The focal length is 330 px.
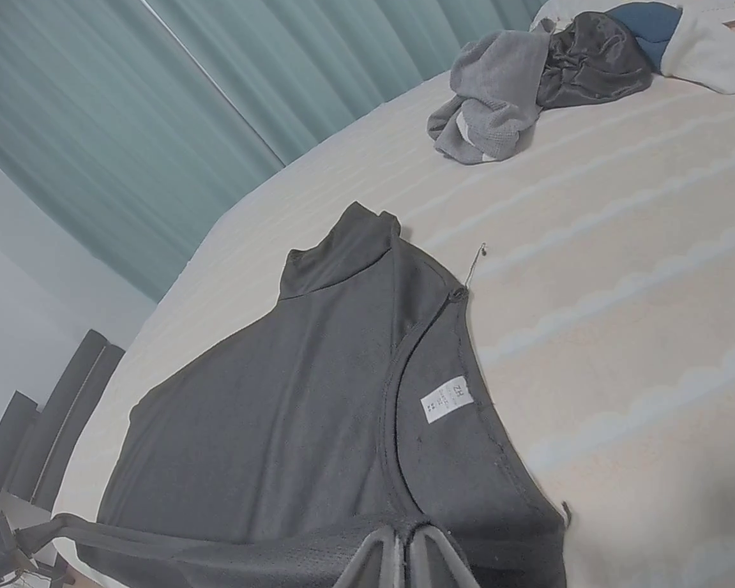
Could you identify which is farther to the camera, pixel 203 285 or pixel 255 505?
pixel 203 285

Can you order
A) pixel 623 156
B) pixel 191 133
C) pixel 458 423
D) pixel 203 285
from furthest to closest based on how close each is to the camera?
1. pixel 191 133
2. pixel 203 285
3. pixel 623 156
4. pixel 458 423

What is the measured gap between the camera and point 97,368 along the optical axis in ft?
6.103

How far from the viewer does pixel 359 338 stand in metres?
0.284

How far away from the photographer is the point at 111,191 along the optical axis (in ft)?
6.006

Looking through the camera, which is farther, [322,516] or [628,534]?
[322,516]

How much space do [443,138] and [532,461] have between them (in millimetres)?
412

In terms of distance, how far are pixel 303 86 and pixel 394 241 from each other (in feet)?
4.809

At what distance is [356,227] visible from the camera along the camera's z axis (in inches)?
16.37

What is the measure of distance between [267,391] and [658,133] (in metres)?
0.473

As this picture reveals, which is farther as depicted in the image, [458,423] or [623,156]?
[623,156]

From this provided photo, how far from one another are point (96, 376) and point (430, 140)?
2.433m

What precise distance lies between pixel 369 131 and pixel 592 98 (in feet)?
2.236

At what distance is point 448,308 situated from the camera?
24.9cm

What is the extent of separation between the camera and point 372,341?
272 millimetres

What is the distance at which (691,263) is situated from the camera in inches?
6.09

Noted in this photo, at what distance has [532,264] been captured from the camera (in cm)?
23.5

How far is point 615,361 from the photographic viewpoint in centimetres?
15.0

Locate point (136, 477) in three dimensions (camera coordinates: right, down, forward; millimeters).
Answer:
(-328, 235, 360)

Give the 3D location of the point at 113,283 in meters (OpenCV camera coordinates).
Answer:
(-1.943, -0.152, 2.224)

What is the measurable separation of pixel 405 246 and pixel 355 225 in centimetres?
11.2

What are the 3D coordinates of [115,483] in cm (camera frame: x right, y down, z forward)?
(-40.4, 27.2, 39.2)

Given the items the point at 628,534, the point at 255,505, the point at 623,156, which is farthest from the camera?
the point at 623,156
